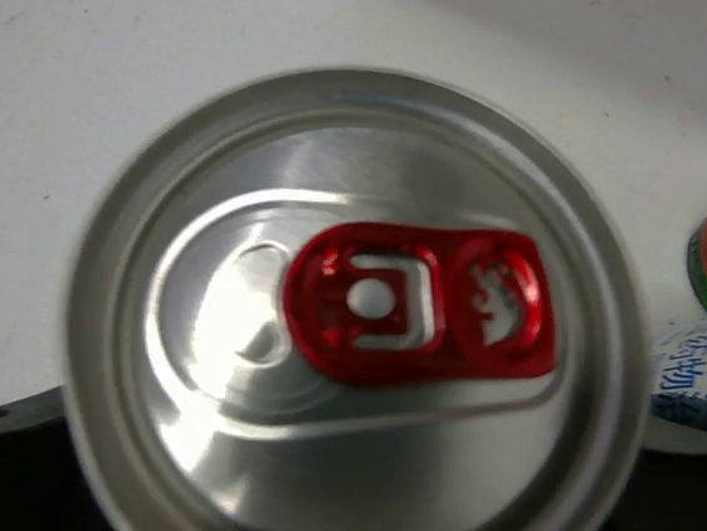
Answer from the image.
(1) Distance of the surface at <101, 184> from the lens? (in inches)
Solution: 7.5 in from the camera.
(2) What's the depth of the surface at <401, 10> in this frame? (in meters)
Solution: 0.229 m from the camera.
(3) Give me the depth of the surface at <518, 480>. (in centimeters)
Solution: Depth: 10.1 cm.
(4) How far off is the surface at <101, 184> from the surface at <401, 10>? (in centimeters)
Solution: About 15.3 cm apart.
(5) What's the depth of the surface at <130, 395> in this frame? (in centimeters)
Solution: 11.0 cm from the camera.
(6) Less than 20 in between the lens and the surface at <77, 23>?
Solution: yes
